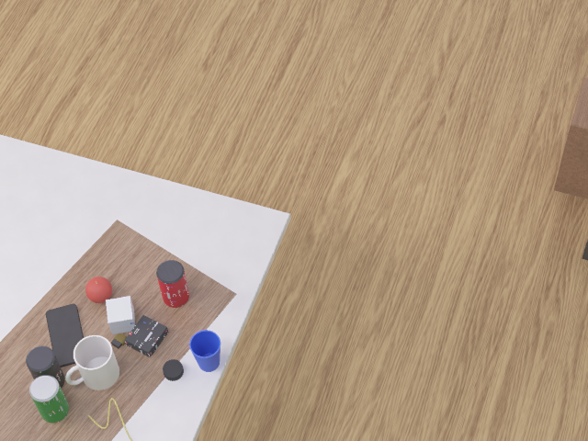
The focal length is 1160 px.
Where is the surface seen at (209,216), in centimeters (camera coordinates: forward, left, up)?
(297.1, 21.6, 1.1)

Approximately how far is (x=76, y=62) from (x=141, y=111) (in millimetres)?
348

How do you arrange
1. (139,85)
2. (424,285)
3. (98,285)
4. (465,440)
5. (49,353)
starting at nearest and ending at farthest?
(49,353)
(98,285)
(465,440)
(424,285)
(139,85)

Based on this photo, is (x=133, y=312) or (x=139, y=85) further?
(x=139, y=85)

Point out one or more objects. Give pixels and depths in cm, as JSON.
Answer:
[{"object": "cap", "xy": [173, 369], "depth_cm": 270.8}, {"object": "can", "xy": [49, 399], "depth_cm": 256.7}]

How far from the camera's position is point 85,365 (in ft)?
8.984

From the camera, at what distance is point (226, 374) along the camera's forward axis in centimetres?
345.3

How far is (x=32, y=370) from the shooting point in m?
2.609

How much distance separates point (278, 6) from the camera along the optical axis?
4289 mm

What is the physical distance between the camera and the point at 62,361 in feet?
9.000

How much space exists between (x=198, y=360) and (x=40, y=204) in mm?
667

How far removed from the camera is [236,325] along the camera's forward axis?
2.790 m

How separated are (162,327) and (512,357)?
119.3 centimetres

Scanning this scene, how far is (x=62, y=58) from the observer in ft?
13.734

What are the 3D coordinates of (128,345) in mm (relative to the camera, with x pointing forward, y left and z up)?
(2765, 396, -299)

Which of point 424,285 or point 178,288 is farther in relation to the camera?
point 424,285

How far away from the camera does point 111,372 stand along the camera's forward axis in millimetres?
2673

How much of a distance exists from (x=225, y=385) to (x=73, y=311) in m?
0.749
